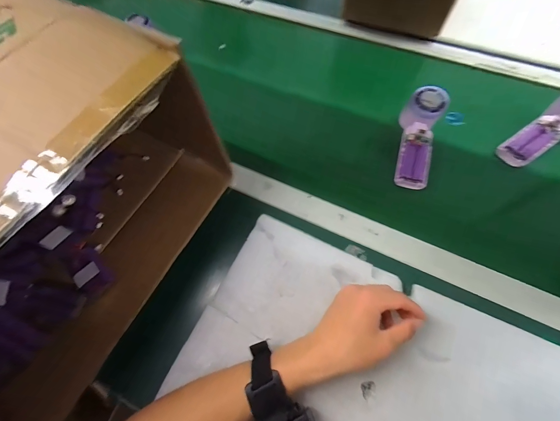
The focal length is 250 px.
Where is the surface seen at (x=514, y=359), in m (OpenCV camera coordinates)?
(0.263, 0.167, 0.280)

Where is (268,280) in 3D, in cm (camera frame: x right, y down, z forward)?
(-1.6, 9.3, 33.4)

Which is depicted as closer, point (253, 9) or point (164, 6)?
point (253, 9)

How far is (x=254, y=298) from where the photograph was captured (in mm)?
326

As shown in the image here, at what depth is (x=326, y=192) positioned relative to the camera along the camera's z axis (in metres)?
0.614

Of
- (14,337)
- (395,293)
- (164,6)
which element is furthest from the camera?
(164,6)

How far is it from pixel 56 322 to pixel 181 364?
185mm

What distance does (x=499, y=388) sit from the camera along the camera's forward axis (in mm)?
273

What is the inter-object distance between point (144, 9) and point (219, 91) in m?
1.102

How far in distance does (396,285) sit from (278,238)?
0.166 metres

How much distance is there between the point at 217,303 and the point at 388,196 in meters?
0.464

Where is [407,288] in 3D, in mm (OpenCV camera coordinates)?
(168, 103, 329)

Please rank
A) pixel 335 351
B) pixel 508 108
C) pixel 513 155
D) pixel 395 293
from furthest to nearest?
1. pixel 508 108
2. pixel 513 155
3. pixel 395 293
4. pixel 335 351

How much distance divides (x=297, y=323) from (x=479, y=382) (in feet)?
0.687

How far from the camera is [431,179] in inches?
21.71

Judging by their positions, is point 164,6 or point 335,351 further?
point 164,6

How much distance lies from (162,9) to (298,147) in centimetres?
113.4

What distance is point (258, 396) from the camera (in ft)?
0.759

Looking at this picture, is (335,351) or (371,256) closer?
(335,351)

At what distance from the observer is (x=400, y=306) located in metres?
0.262

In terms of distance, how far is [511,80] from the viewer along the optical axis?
467mm

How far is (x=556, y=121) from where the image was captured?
393 mm

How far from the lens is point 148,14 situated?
3.731ft
